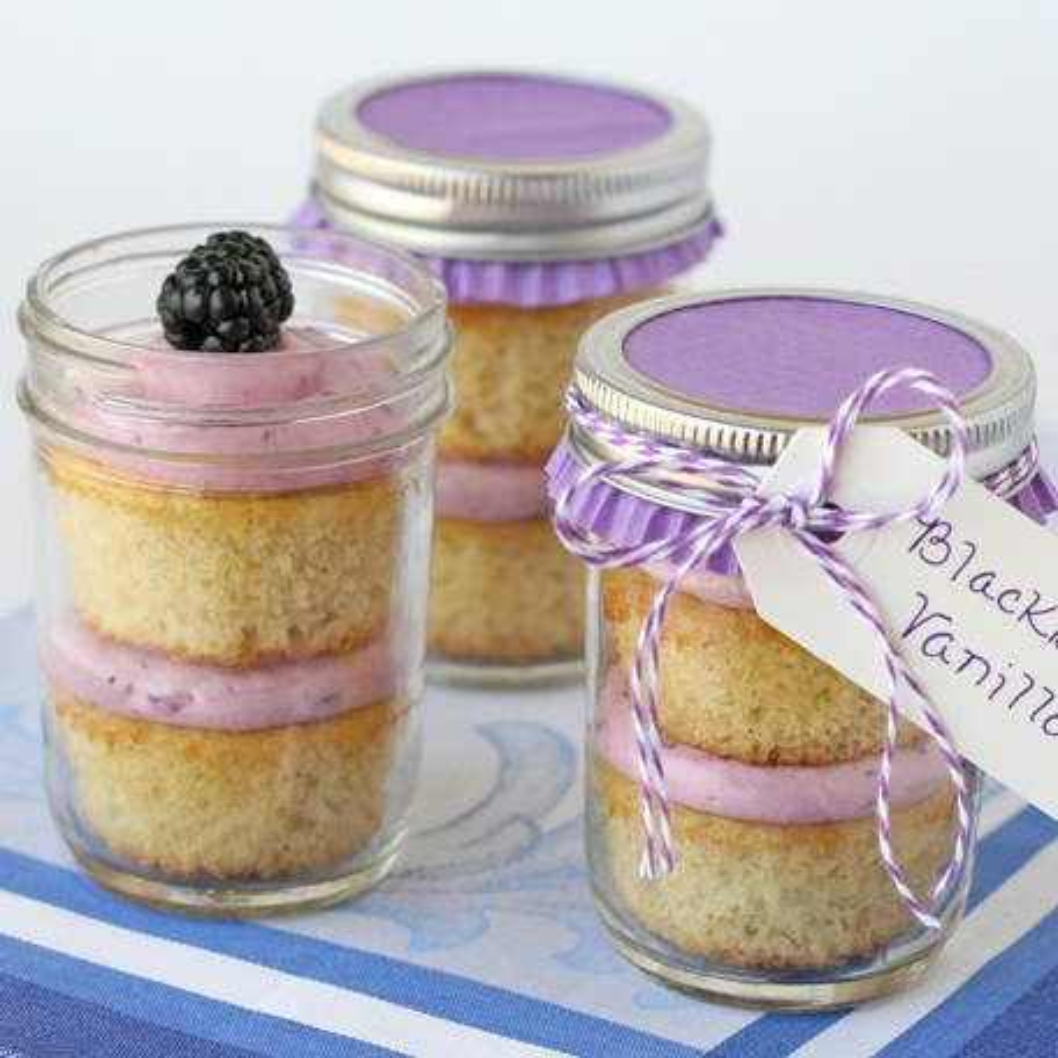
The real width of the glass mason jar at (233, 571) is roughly 0.06 meters.
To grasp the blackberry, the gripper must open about 0.02 meters.
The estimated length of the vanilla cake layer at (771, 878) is 0.05 meters.
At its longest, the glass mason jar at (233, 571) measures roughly 0.11 meters.
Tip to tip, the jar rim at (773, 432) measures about 0.07 meters.
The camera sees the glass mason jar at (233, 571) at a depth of 0.62 meters.
